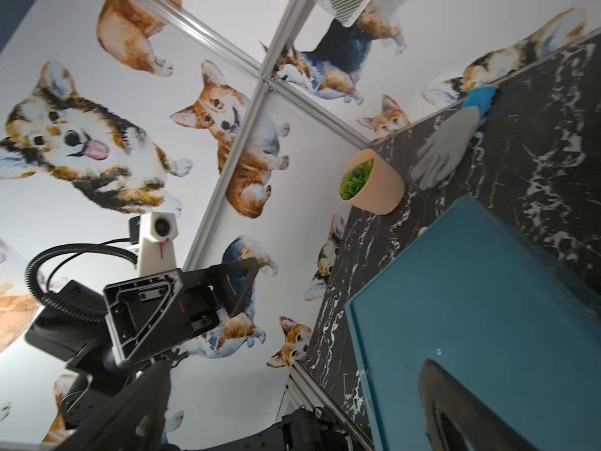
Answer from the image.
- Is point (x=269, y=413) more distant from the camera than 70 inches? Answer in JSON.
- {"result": false}
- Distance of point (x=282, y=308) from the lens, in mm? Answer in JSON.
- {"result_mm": 787}
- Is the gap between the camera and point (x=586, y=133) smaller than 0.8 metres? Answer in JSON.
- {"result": true}
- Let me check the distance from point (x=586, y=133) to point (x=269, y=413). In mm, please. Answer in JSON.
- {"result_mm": 911}
